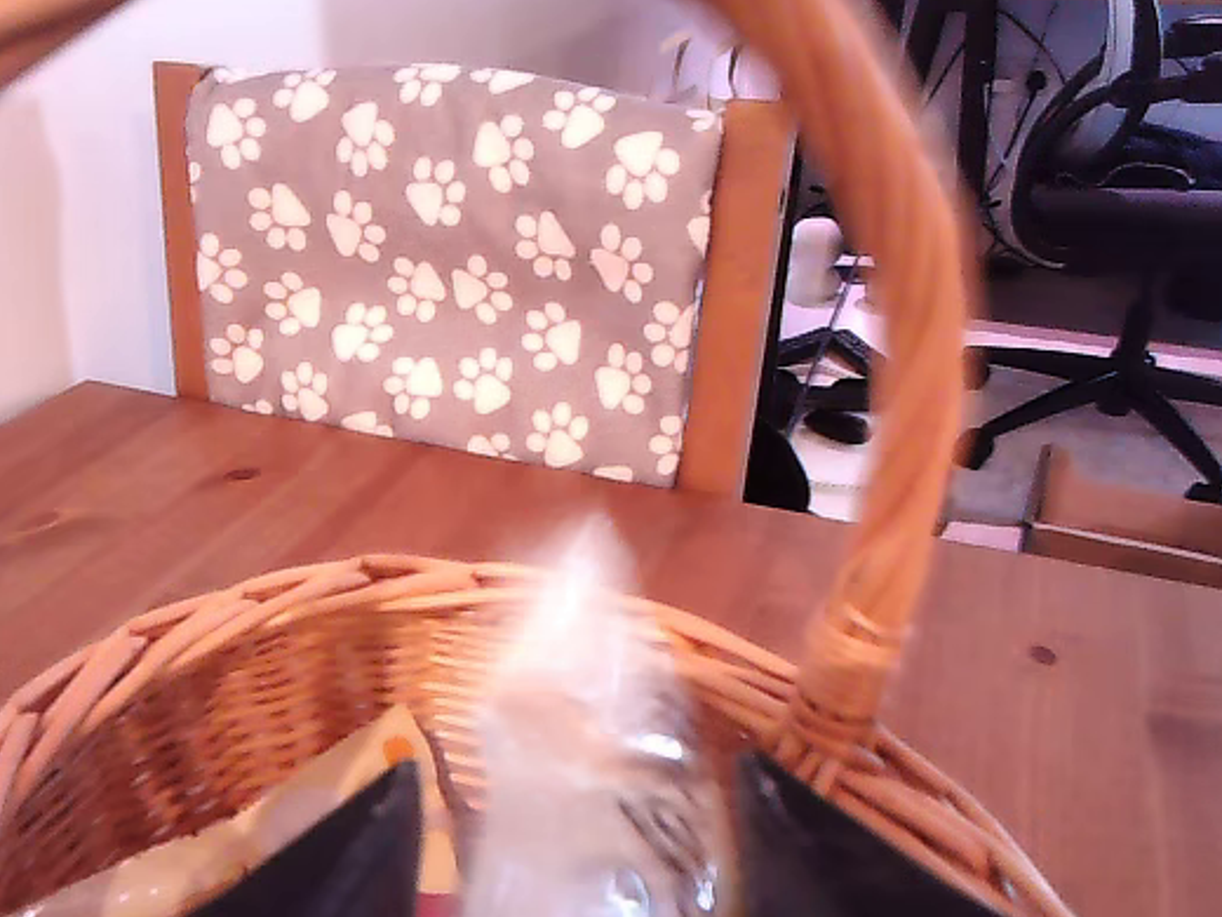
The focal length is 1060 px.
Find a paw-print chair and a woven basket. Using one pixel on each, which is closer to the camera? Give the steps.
Paw-print chair: at (454, 266), depth ≈ 52.1 cm
Woven basket: at (196, 713), depth ≈ 24.0 cm
Compare the depths: 24.0 < 52.1
Answer: woven basket
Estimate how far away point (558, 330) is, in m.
0.513
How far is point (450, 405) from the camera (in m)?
0.547
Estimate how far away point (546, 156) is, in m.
0.484
